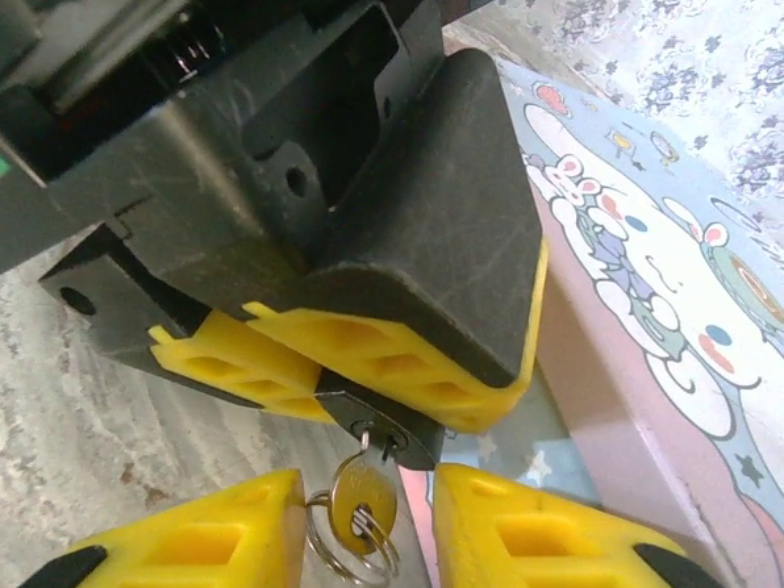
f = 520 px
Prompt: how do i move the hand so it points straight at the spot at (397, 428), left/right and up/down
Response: Right by 0.5 cm / up by 1.2 cm

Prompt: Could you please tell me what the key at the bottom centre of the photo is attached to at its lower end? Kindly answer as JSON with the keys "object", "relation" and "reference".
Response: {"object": "key", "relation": "attached to", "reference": "metal rings"}

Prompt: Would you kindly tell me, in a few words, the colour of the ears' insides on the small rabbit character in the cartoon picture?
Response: Pink or reddish pink.

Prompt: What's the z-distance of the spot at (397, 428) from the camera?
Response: 9.1 cm

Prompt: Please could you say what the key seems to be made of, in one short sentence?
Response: The key seems to be made of metal.

